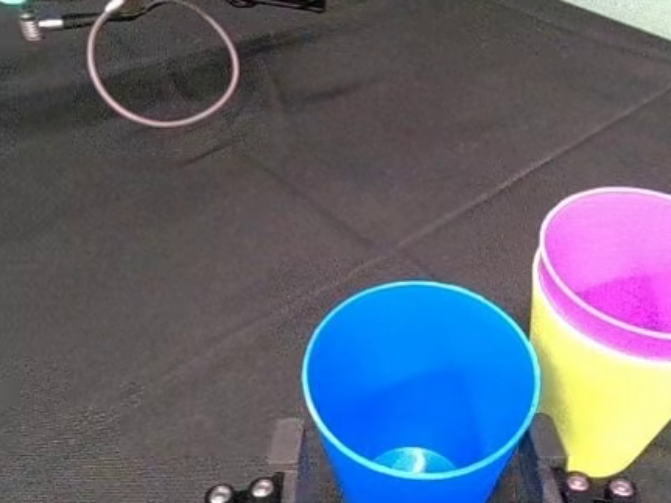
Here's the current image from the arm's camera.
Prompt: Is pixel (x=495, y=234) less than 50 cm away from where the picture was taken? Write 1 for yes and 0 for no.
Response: 1

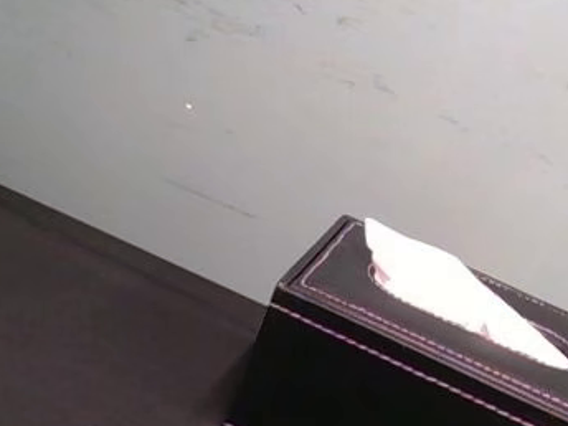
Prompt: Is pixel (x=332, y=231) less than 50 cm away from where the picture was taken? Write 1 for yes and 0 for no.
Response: 1

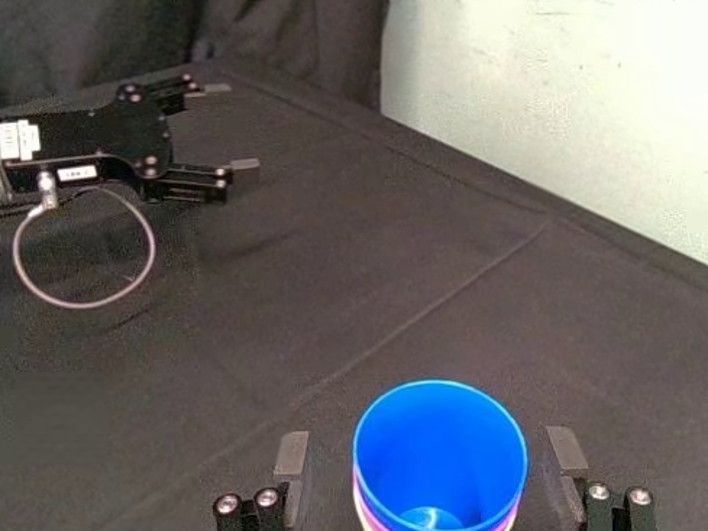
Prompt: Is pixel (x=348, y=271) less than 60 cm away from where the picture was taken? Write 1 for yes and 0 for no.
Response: 1

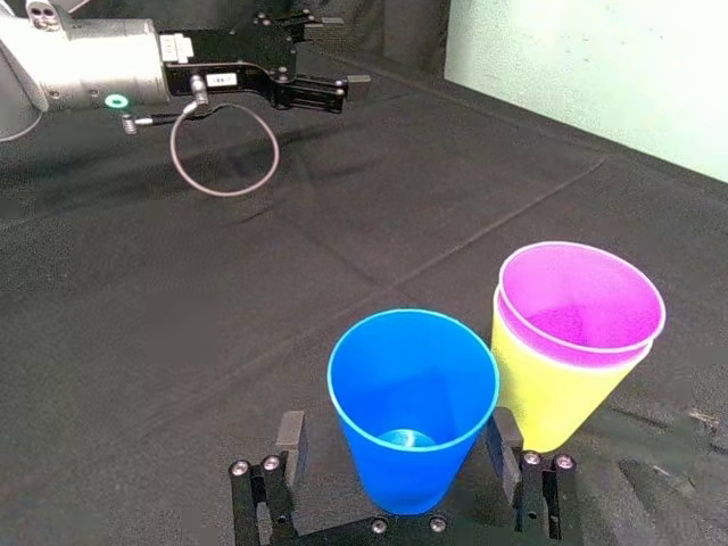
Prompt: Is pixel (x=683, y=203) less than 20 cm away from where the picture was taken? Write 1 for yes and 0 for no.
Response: 0

